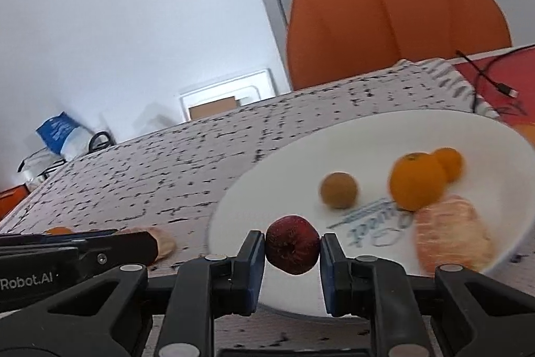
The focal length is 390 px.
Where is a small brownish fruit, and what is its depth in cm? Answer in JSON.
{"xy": [337, 190], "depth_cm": 26.5}
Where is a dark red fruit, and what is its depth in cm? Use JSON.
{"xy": [291, 237], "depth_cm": 12.7}
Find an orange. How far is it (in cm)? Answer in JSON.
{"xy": [419, 178], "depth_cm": 23.1}
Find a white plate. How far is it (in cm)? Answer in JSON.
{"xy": [503, 178], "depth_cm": 21.1}
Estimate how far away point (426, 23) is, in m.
0.779
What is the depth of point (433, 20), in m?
0.773
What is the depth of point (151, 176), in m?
0.438
